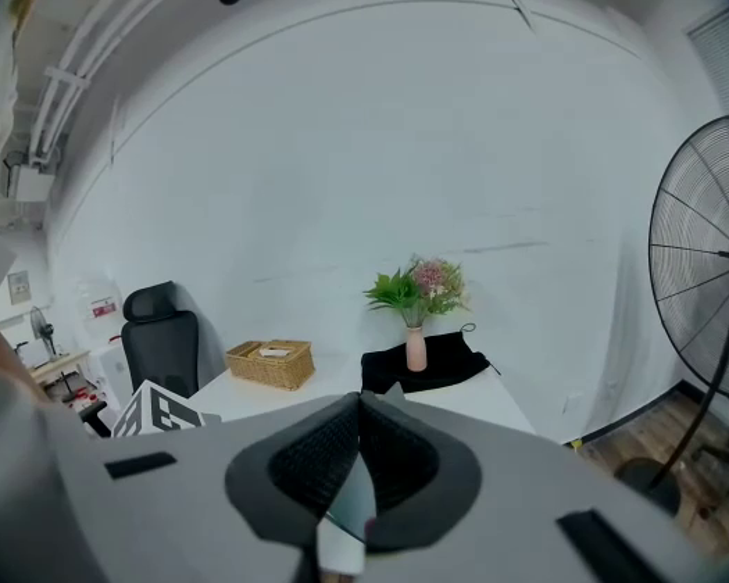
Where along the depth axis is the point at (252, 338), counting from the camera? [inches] 29.5 inches
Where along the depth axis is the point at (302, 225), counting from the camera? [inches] 25.3 inches
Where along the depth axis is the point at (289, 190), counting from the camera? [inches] 24.6 inches
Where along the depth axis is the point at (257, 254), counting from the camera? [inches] 26.9 inches
